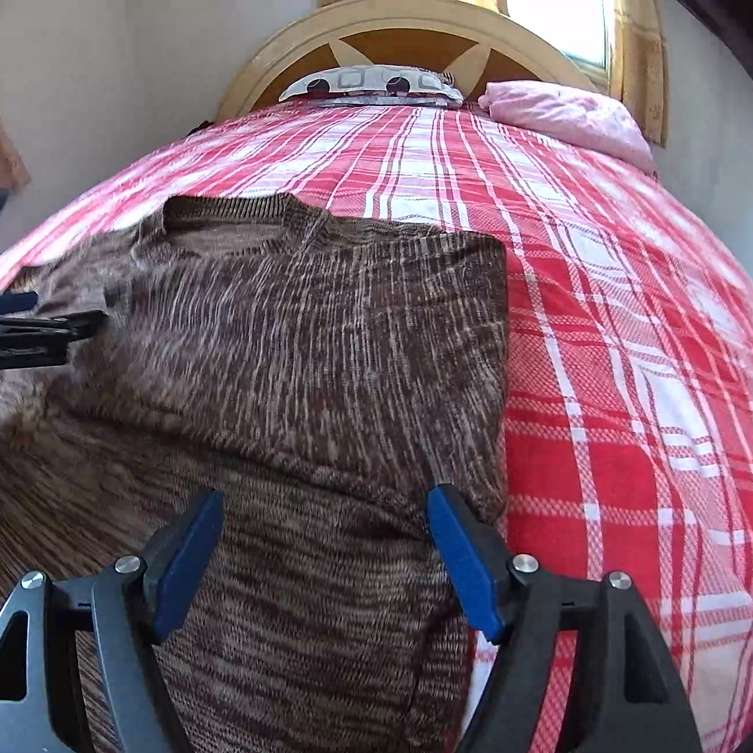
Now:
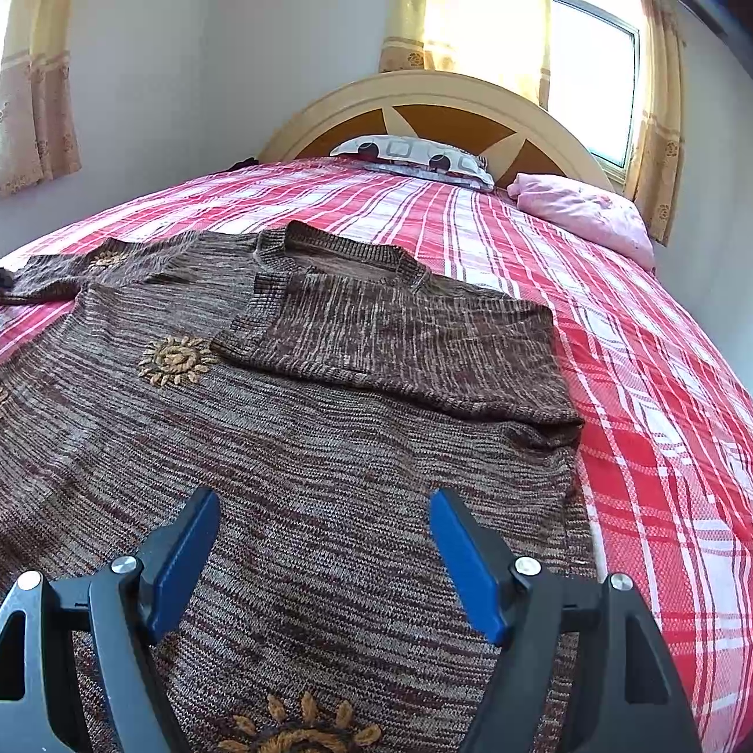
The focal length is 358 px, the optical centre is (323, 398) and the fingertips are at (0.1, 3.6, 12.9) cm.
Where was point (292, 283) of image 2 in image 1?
[136, 288]
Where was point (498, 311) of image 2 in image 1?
[415, 258]
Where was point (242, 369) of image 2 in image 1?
[71, 421]
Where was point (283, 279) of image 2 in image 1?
[130, 283]
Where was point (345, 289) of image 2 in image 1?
[195, 275]
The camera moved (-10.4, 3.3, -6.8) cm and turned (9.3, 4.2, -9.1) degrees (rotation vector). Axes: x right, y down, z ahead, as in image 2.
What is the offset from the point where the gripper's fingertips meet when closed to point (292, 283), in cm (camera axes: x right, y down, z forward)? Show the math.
Match in image 1: (136, 288)
Lens distortion: too large to triangulate
Depth by eye ≈ 27.8 cm
Right of the camera ≈ -2.5 cm
Down from the camera ≈ -9.3 cm
Offset = (right, down, depth) - fingertips = (-2.5, -9.3, 27.8) - (0.1, 3.6, 12.9) = (-2.6, -12.9, 14.9) cm
Would closing now pinch that exact spot? no
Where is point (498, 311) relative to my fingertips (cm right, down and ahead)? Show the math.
Match in image 1: (415, 258)
Lens distortion: too large to triangulate
Depth by eye ≈ 28.5 cm
Right of the camera ≈ 15.6 cm
Down from the camera ≈ -7.8 cm
Offset = (right, down, depth) - fingertips = (15.6, -7.8, 28.5) - (0.1, 3.6, 12.9) = (15.5, -11.4, 15.6) cm
Would closing now pinch that exact spot? no
